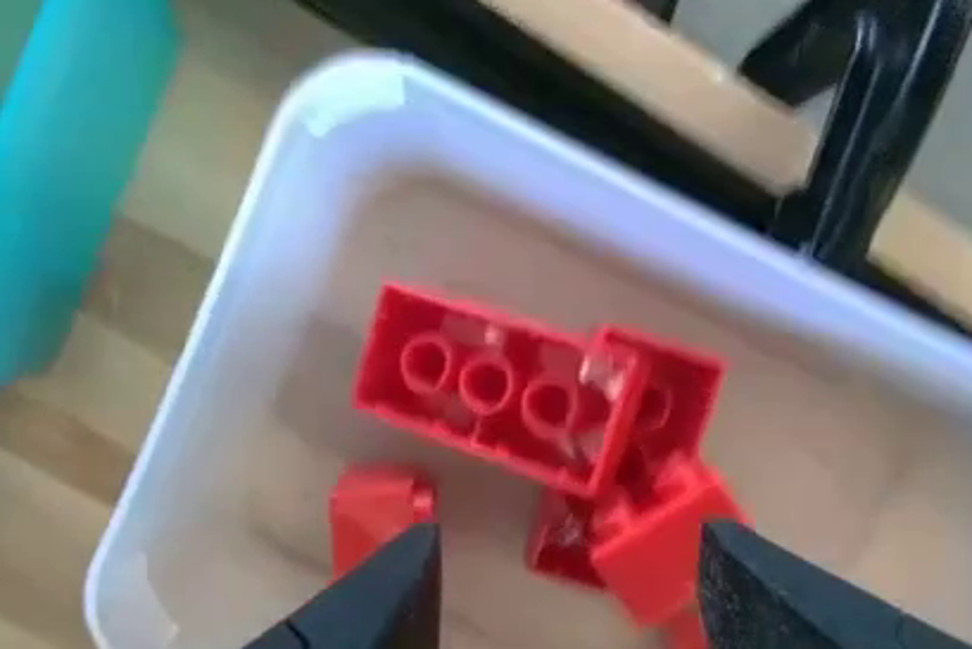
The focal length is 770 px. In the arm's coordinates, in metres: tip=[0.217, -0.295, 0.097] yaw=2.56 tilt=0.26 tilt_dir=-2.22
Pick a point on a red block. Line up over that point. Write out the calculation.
Red block: at (519, 393)
Where the gripper would land: (547, 475)
Offset right in the image ≈ -0.006 m
Offset up in the image ≈ 0.018 m
Image right, in the arm's axes = (cos(yaw), sin(yaw)) = (cos(2.56), sin(2.56)) = (-0.836, 0.549)
Image up, in the arm's axes = (-sin(yaw), cos(yaw)) = (-0.549, -0.836)
Move = offset right × image right + offset up × image up = -0.006 × (-0.836, 0.549) + 0.018 × (-0.549, -0.836) = (-0.005, -0.018) m
New position = tip + move = (0.217, -0.295) + (-0.005, -0.018) = (0.212, -0.313) m
Distance to move = √((-0.005)² + (-0.018)²) = 0.019 m
Lined up already (within 0.02 m)? 0.019 < 0.02, so yes
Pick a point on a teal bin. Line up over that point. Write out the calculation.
Teal bin: at (10, 124)
Where the gripper would land: (547, 475)
Offset right in the image ≈ -0.097 m
Offset up in the image ≈ 0.068 m
Image right, in the arm's axes = (cos(yaw), sin(yaw)) = (cos(2.56), sin(2.56)) = (-0.836, 0.549)
Image up, in the arm's axes = (-sin(yaw), cos(yaw)) = (-0.549, -0.836)
Move = offset right × image right + offset up × image up = -0.097 × (-0.836, 0.549) + 0.068 × (-0.549, -0.836) = (0.044, -0.110) m
New position = tip + move = (0.217, -0.295) + (0.044, -0.110) = (0.261, -0.405) m
Distance to move = √(0.044² + (-0.110)²) = 0.118 m
Lined up already (within 0.02 m)? 0.118 ≥ 0.02, so no
